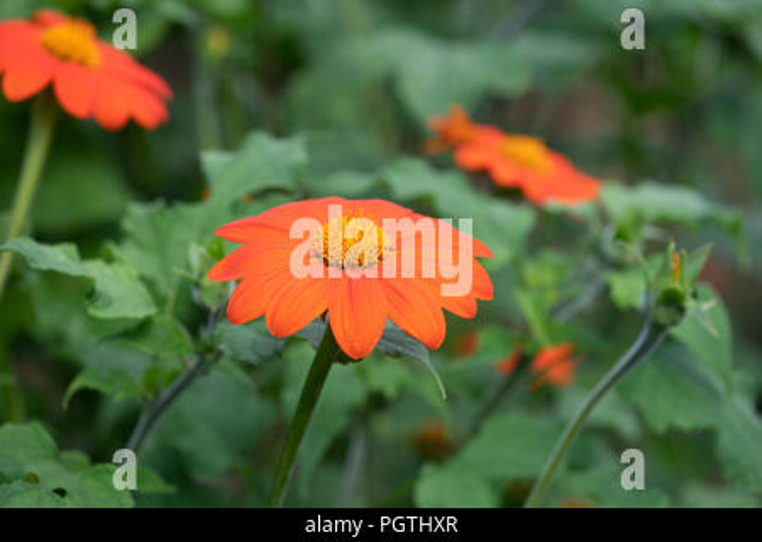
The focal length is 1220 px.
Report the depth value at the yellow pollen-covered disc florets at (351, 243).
About 13 in.
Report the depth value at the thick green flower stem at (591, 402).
About 14 in.
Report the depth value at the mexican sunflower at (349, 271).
About 12 in.
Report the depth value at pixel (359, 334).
About 12 in.
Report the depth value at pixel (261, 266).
About 12 in.
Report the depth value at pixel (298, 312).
About 12 in.
